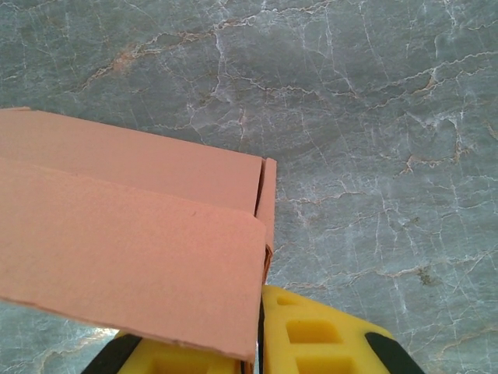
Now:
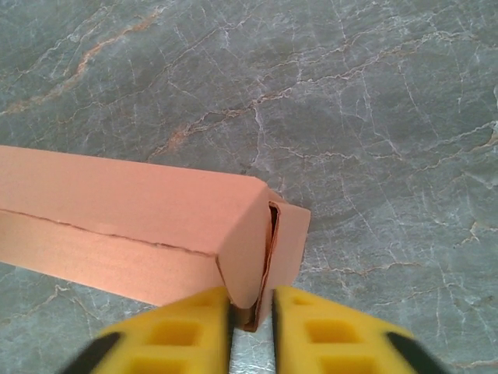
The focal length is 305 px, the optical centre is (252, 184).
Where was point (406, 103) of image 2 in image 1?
[363, 44]
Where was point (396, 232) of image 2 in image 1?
[348, 164]
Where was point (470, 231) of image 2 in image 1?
[407, 163]
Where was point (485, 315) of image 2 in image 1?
[412, 233]
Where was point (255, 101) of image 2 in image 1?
[216, 26]
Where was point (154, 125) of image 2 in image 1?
[94, 41]
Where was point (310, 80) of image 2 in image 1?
[274, 10]
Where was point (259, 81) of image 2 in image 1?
[221, 4]
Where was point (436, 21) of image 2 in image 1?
out of view
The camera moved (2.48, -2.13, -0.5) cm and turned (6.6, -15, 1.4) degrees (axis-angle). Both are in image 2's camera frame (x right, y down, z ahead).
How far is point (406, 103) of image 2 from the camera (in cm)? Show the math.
Same point in image 1: (363, 44)
Lens distortion: small
Corrected for the turn = (363, 44) rotated by (-6.6, 15, -1.4) degrees = (453, 65)
Shift in x = 453 - 406 = 47 px
Pixels from centre = 453 - 252 = 201 px
Depth = (focal length · move right - pixels from centre · move ahead) / shift = (305 · 2.48 - 201 · (-0.5)) / 47 = (756.4 - (-100.5)) / 47 = 856.9 / 47 = 18.2 cm
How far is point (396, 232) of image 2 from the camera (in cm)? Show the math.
Same point in image 1: (348, 164)
Lens distortion: small
Corrected for the turn = (348, 164) rotated by (-6.6, 15, -1.4) degrees = (446, 195)
Shift in x = 446 - 396 = 50 px
Pixels from centre = 446 - 252 = 194 px
Depth = (focal length · move right - pixels from centre · move ahead) / shift = (305 · 2.48 - 194 · (-0.5)) / 50 = (756.4 - (-97)) / 50 = 853.4 / 50 = 17.1 cm
